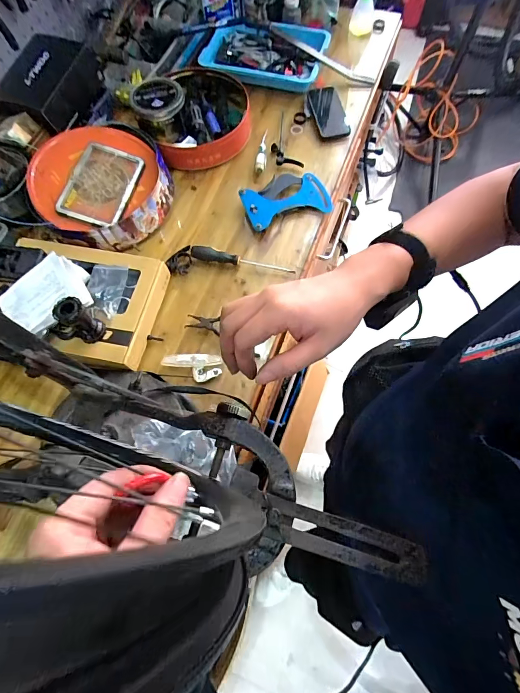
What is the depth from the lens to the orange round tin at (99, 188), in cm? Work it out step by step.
Edges: (26, 188), (173, 188)
Real span across the view ≈ 31.6 cm
Span in pixels = 173 - 26 = 147 px
Focal length ≈ 360 px
Distance from the camera = focal length × real span / span in pixels = 360 × 31.6 / 147 = 77.4 cm
